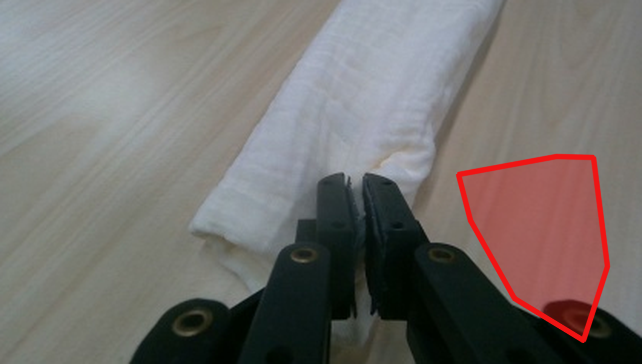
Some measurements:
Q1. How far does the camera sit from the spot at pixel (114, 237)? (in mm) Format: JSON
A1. {"answer_mm": 126}

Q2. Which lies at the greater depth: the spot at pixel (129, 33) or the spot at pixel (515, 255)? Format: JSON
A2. {"answer": "spot at pixel (129, 33)"}

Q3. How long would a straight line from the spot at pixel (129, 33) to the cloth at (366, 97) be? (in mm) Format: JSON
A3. {"answer_mm": 141}

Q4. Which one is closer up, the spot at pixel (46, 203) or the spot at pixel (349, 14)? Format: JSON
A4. {"answer": "spot at pixel (46, 203)"}

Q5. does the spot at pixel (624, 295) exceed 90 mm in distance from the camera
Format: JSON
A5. {"answer": true}

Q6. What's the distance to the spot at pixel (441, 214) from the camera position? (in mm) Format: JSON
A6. {"answer_mm": 126}

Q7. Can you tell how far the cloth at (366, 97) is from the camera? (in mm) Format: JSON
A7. {"answer_mm": 141}

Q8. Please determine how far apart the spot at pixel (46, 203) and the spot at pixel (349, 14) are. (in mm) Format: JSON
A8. {"answer_mm": 162}

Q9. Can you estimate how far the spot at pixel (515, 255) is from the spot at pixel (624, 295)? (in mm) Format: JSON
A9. {"answer_mm": 35}

